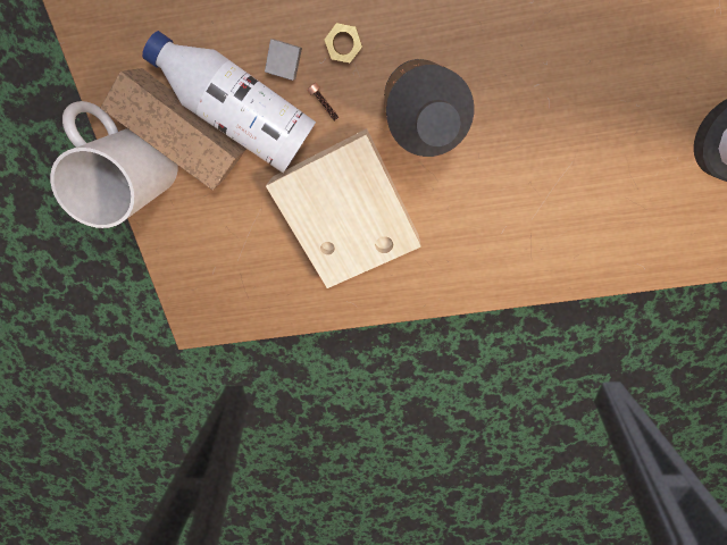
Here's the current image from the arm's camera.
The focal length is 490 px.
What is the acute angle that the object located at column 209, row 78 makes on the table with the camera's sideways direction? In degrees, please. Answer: about 35°
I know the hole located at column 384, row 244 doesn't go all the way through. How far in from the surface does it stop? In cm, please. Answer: about 1.4 cm
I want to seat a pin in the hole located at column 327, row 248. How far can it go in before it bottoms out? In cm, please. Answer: about 1.3 cm
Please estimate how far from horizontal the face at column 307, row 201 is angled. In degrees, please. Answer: about 0°
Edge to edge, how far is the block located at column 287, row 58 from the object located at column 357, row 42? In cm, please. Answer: about 2.5 cm
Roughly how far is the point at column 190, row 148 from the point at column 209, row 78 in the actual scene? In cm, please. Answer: about 7.3 cm
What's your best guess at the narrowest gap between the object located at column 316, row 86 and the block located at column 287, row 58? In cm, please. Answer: about 1.5 cm
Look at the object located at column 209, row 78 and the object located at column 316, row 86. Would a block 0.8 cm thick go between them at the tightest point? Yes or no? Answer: yes
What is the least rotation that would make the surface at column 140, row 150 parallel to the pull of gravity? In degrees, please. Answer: about 0°
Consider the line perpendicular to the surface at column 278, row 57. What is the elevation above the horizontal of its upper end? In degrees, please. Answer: about 90°
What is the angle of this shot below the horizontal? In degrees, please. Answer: about 64°
